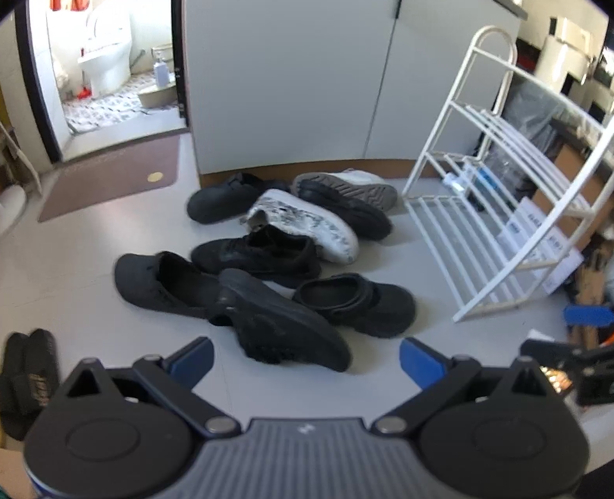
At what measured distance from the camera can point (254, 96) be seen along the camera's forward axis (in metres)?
0.644

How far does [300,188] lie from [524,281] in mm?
800

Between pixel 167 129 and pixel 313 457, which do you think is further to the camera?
pixel 167 129

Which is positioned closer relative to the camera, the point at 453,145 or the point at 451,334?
the point at 451,334

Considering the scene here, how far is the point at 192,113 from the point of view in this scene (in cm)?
62.8

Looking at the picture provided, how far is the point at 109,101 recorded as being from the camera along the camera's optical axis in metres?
1.519

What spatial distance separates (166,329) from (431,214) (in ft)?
2.833

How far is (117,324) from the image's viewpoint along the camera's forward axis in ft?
1.773

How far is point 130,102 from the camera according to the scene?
4.782 ft

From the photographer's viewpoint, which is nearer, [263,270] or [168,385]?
[168,385]

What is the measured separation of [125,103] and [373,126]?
5.291ft

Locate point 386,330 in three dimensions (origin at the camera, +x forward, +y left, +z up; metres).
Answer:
(0.558, -0.160, -0.161)

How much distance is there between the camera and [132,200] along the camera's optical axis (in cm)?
80.6

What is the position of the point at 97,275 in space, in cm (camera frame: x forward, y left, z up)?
(61.1, 53.9, -5.5)

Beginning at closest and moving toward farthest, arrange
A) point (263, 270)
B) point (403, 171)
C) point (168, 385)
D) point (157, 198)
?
point (168, 385) < point (263, 270) < point (157, 198) < point (403, 171)

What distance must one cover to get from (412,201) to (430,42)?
1.786 ft

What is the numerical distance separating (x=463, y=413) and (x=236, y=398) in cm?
52.4

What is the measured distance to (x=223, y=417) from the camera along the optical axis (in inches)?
2.40

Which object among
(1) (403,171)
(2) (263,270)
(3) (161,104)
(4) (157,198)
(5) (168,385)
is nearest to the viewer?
(5) (168,385)

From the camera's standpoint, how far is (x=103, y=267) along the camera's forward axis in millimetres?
631

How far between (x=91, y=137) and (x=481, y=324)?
5.744 ft

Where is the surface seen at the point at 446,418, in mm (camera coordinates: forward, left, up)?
(57, -34, -41)

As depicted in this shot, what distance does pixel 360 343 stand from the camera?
1.970ft
